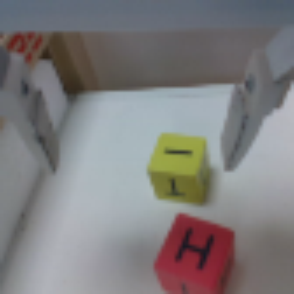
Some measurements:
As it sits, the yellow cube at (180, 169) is 1.5 inches tall.
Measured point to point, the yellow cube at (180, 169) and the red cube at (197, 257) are 2.3 inches apart.
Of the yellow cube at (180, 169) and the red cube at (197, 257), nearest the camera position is the red cube.
